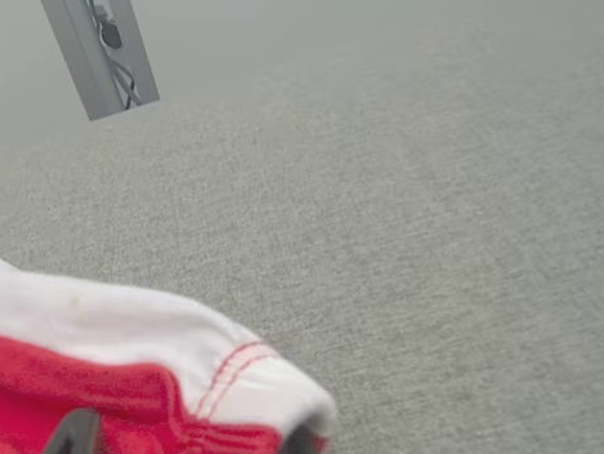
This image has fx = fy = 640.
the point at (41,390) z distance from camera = 124 millimetres
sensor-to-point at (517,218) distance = 180 millimetres
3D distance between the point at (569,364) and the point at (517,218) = 52 millimetres
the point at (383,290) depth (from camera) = 162 millimetres
